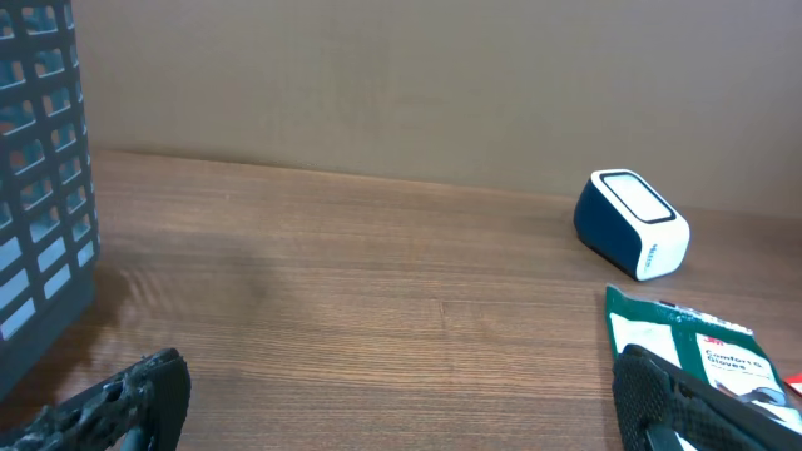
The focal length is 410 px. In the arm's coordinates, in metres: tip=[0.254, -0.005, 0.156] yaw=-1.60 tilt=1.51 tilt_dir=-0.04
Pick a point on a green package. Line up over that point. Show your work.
Green package: pixel (702, 348)
Going straight down, the gripper lands: below the image
Gap right in the image ~ 0.285 m
Gap up in the image ~ 0.188 m
Image right, in the arm's axes = (cos(yaw), sin(yaw)) = (cos(-1.60), sin(-1.60)) = (-0.029, -1.000)
Image up, in the arm's axes = (-sin(yaw), cos(yaw)) = (1.000, -0.029)
Move = gap right * image right + gap up * image up = 0.285 * (-0.029, -1.000) + 0.188 * (1.000, -0.029) = (0.180, -0.290) m
New position = tip + move = (0.254, -0.005) + (0.180, -0.290) = (0.434, -0.295) m
Distance to move = sqrt(0.180**2 + (-0.290)**2) = 0.341 m
Lined up already (within 0.02 m)? 0.341 >= 0.02, so no
